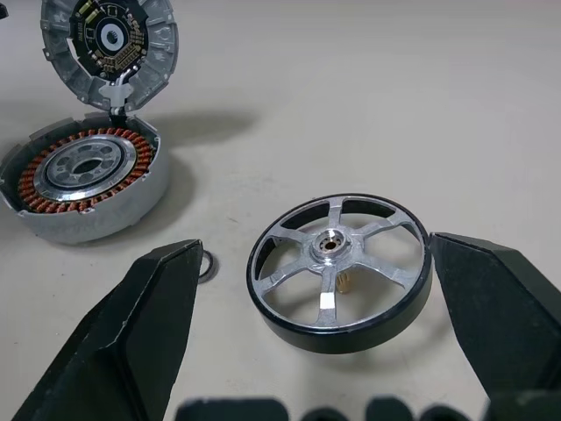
**How far from the point at (518, 343) is the point at (94, 323)? Report lengths in cm.**
I'd say 8.0 centimetres.

**So how far away from us is the point at (539, 364) in this picture? Report lengths in cm.**
Roughly 6.2 centimetres.

**Distance of the point at (539, 364) relative to the point at (266, 365)? Report lengths in cm.**
approx 10.8 centimetres

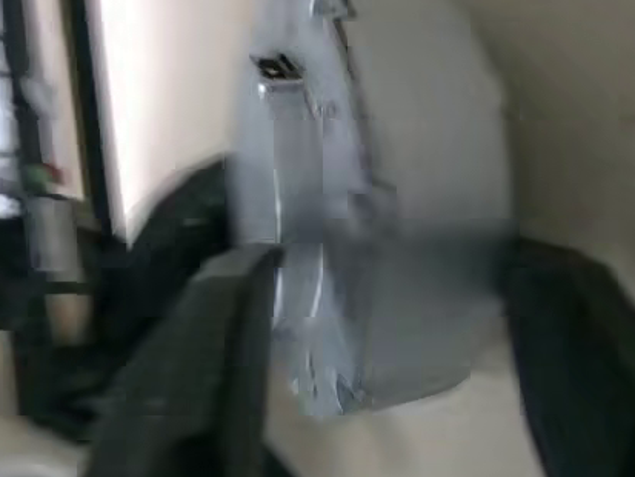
**How far from the point at (177, 348) is the point at (454, 20)? Report lengths in cm.**
I'd say 7.2 centimetres.

**So how far away from us is the point at (454, 20) in this picture? Report lengths in cm.**
Roughly 10.3 centimetres.

**Distance of the point at (480, 225) relative to the point at (586, 291)? Report lengths in cm.**
approx 1.9 centimetres

